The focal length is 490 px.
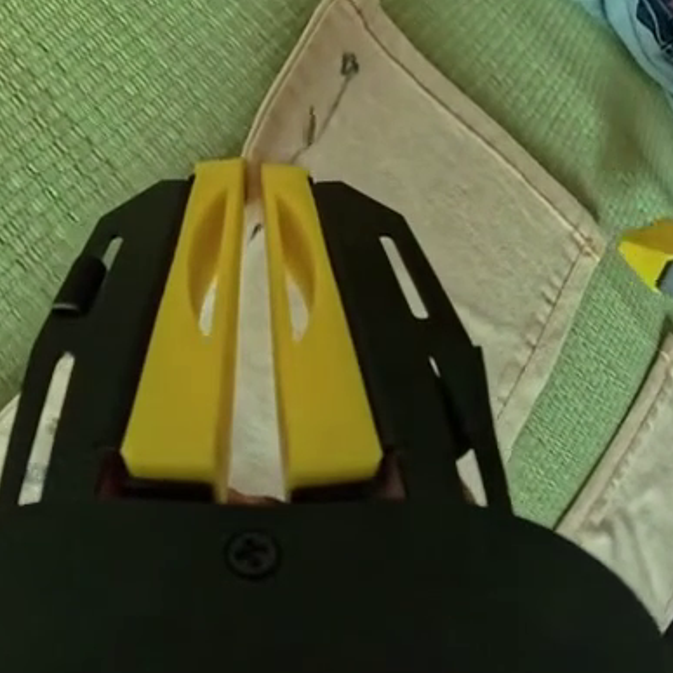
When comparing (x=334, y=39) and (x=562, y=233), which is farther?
(x=562, y=233)

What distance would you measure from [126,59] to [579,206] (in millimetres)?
388

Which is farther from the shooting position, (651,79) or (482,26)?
(651,79)

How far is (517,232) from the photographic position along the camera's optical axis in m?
0.372

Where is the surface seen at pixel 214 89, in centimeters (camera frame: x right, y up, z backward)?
(-7.6, 15.5, -27.6)

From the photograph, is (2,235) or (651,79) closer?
(2,235)

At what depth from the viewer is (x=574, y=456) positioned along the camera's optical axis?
0.404m

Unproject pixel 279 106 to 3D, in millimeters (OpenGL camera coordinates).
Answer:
(-36, 148, -293)

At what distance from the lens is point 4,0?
0.215 meters

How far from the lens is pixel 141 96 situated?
0.848ft

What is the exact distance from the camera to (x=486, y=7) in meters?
0.367

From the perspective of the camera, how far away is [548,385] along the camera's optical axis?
15.27 inches

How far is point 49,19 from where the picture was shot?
22.9 centimetres

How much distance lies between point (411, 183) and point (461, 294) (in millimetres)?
86

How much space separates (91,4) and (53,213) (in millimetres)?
146

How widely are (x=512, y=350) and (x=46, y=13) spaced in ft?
1.347

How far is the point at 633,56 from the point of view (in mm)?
440

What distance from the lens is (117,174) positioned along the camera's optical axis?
10.10 inches

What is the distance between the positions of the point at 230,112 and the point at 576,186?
312 mm

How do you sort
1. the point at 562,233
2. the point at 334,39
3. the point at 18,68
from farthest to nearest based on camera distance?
the point at 562,233
the point at 334,39
the point at 18,68

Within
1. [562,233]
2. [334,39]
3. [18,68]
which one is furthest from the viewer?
[562,233]

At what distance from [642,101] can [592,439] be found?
0.365 meters

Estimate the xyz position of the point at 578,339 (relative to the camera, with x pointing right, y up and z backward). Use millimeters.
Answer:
(205, -13, -401)
